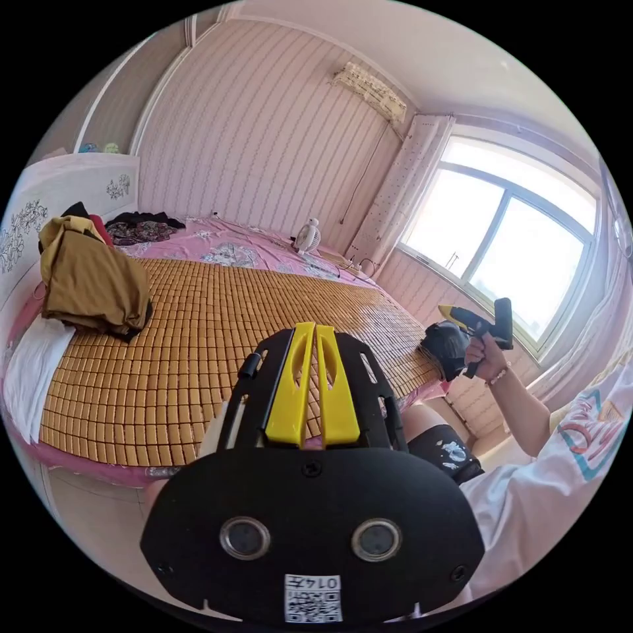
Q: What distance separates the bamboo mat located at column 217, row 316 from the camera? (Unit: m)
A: 0.520 m
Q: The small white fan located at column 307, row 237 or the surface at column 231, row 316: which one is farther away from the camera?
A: the small white fan located at column 307, row 237
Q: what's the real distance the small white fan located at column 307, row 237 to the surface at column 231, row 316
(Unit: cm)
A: 100.7 cm
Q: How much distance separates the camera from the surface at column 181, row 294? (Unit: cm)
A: 51.9 cm
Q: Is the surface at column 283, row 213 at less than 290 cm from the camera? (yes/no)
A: yes
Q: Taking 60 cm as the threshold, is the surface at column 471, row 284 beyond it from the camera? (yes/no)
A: yes
